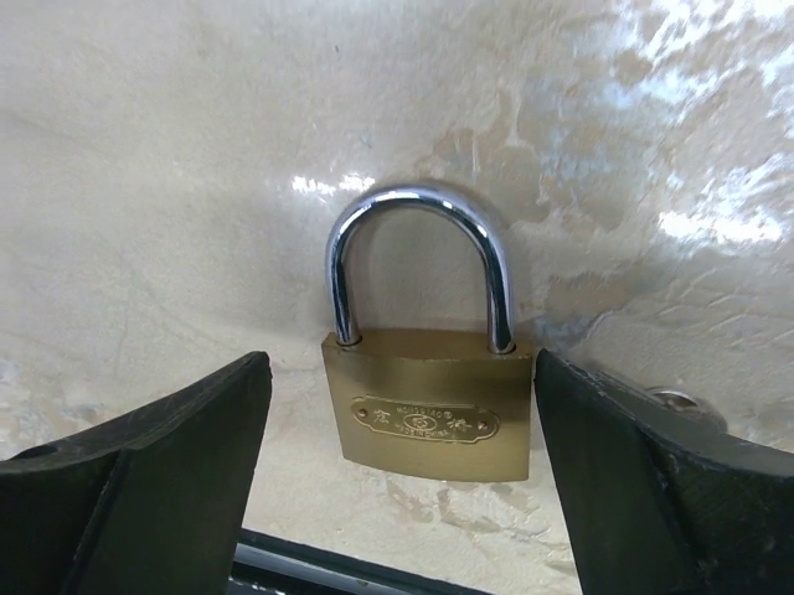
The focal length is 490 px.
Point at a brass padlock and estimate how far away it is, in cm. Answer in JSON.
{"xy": [428, 415], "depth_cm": 15.5}
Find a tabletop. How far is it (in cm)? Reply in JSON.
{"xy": [186, 186], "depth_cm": 15.7}
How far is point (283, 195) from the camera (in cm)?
15.0
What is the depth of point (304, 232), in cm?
15.4
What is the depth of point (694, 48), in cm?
10.8
